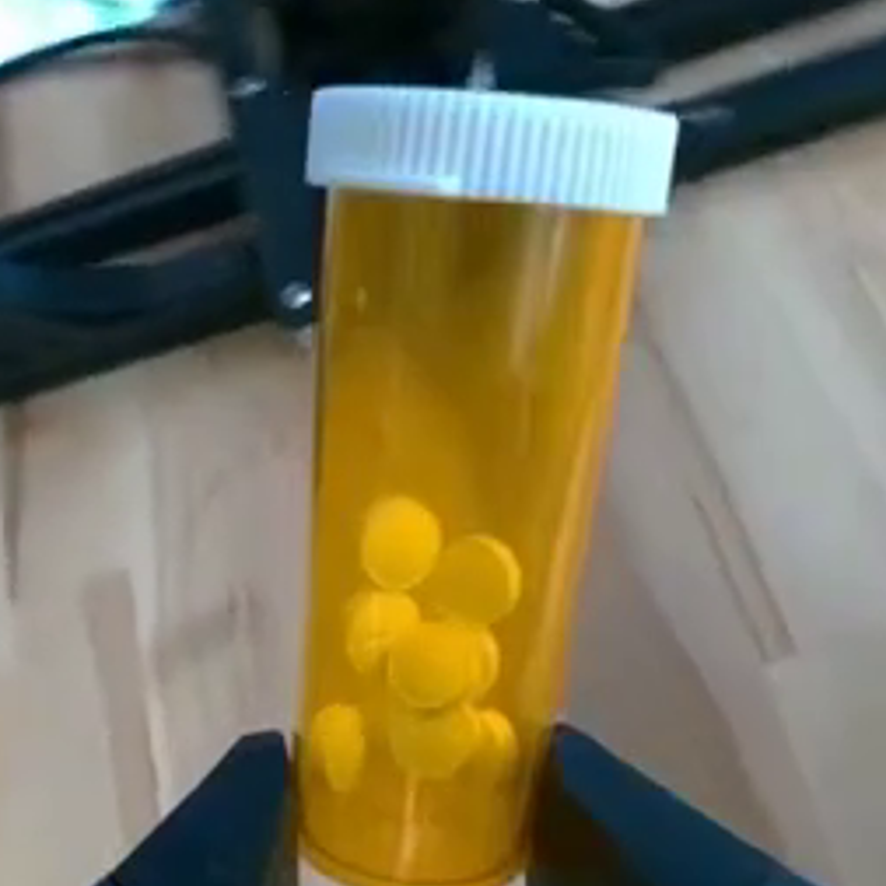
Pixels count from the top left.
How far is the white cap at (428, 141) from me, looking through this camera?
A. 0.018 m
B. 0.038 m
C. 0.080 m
C
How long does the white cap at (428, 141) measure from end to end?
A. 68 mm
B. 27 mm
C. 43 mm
B
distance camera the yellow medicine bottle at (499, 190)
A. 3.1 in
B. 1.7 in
A
